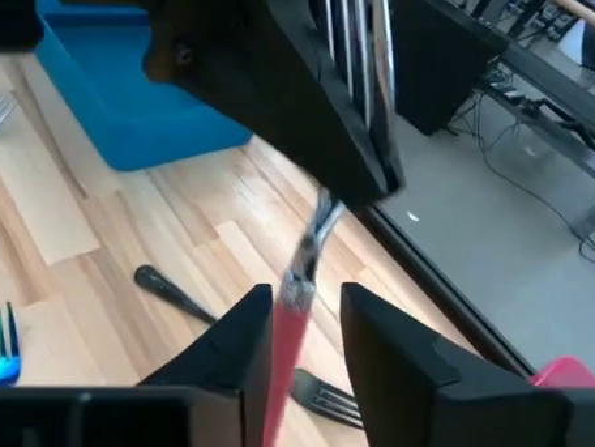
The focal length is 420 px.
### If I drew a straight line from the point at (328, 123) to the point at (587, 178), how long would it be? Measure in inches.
131.7 in.

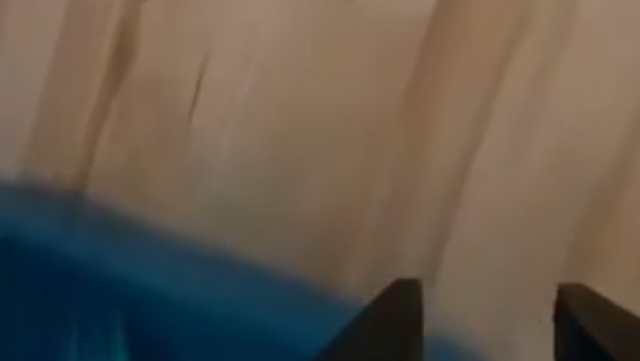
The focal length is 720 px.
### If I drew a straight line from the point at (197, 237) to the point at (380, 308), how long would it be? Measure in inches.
5.6 in.

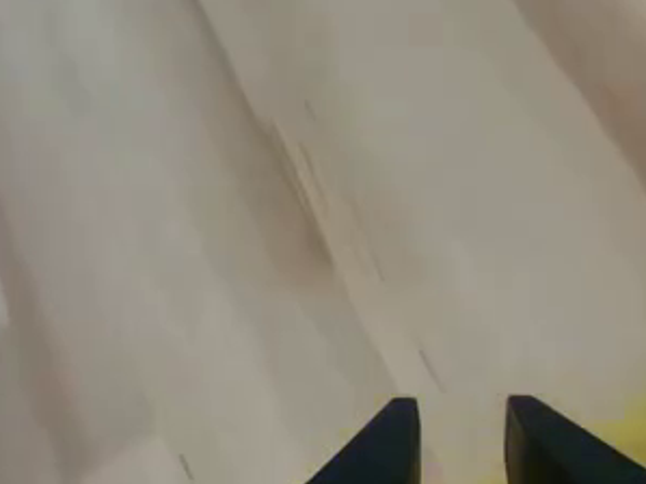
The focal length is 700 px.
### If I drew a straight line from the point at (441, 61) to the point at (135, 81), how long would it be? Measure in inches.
5.6 in.

